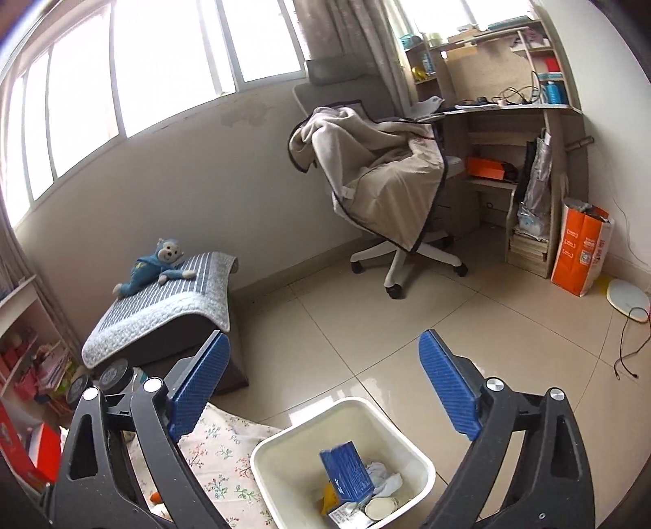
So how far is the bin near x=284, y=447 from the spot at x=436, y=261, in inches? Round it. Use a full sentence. From the bin near x=284, y=447 to the spot at x=436, y=261 it is 42 in.
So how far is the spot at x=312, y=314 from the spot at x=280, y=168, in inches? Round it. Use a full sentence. From the spot at x=312, y=314 to the spot at x=280, y=168 it is 29 in.
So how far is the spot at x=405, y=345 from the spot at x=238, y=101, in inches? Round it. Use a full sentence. From the spot at x=405, y=345 to the spot at x=238, y=101 it is 51 in.
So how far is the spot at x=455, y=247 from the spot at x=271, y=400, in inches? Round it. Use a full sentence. From the spot at x=455, y=247 to the spot at x=271, y=400 it is 45 in.
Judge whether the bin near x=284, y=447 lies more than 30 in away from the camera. no
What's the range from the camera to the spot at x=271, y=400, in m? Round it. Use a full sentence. The distance between the lens and the spot at x=271, y=400 is 0.71 m.
